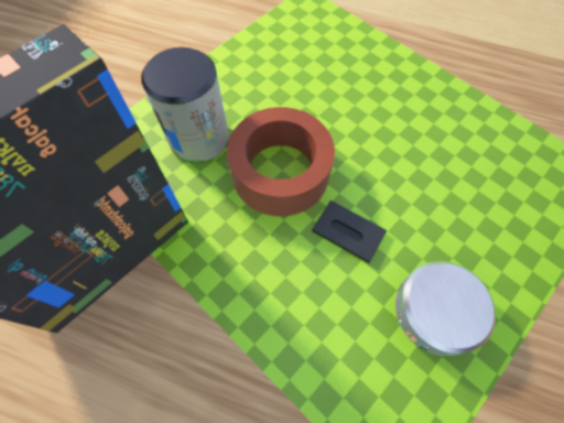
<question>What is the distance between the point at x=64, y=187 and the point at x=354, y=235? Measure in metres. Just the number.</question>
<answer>0.277</answer>
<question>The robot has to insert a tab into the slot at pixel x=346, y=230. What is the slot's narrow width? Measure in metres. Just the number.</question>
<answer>0.012</answer>
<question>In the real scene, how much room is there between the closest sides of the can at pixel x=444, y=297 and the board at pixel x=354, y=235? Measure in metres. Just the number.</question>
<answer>0.037</answer>
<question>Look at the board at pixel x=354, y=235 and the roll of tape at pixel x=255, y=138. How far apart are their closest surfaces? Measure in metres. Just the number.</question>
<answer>0.011</answer>
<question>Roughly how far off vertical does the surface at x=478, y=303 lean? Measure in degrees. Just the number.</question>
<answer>90</answer>
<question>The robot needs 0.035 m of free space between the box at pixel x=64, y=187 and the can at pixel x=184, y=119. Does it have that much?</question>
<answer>yes</answer>
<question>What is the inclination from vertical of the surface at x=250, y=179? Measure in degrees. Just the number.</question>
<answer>89</answer>
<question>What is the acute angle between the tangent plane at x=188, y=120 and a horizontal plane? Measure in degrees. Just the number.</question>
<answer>90</answer>
